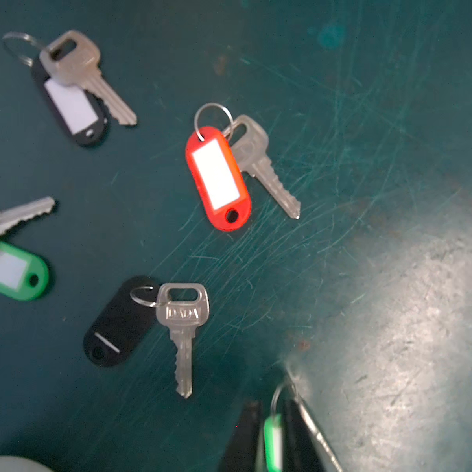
how far is the green-tagged key at (6, 269) off the gripper centerline, left or right? Left 129 millimeters
What distance along the pointing axis separates the jaws from the green-tagged key at (6, 269)? 48 millimeters
